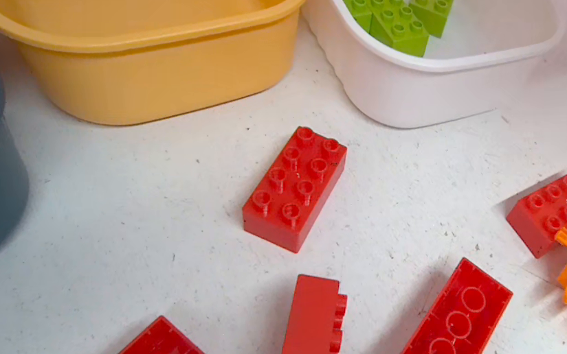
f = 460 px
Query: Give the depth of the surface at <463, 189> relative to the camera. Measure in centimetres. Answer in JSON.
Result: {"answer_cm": 28.0}
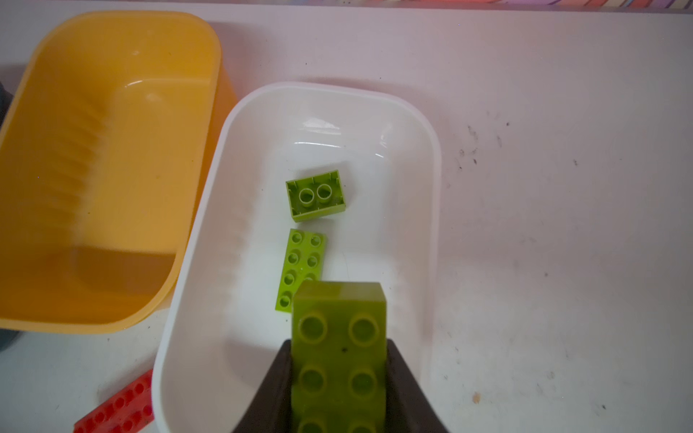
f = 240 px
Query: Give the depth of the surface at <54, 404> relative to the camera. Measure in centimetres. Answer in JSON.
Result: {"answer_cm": 20.3}
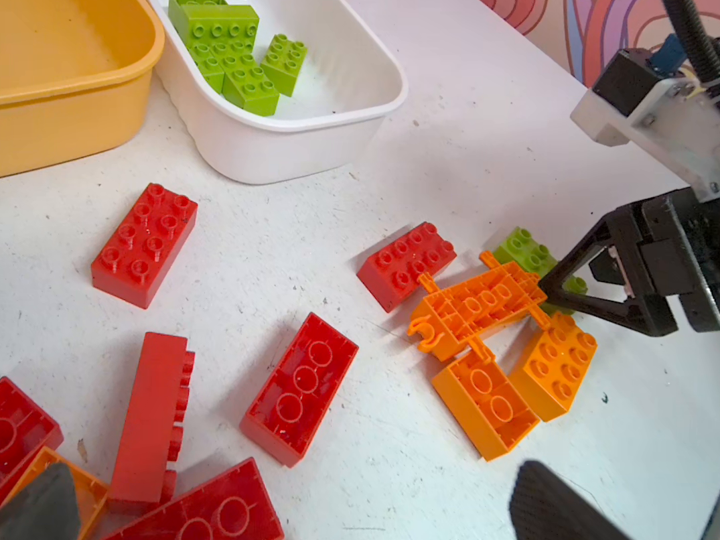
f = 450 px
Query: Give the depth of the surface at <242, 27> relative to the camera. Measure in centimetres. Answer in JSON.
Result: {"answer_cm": 35.6}
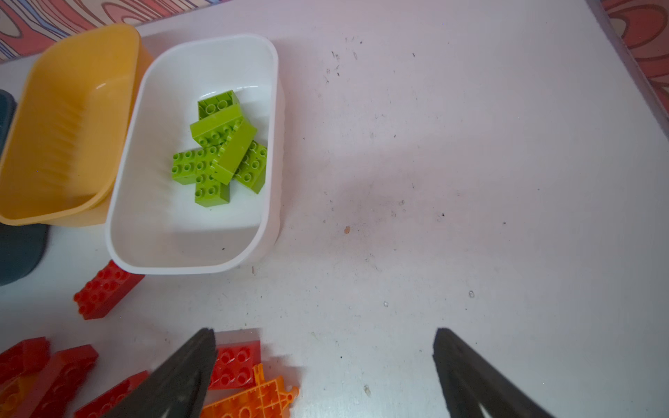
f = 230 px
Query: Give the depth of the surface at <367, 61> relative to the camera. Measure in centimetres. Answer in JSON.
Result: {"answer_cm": 30.5}
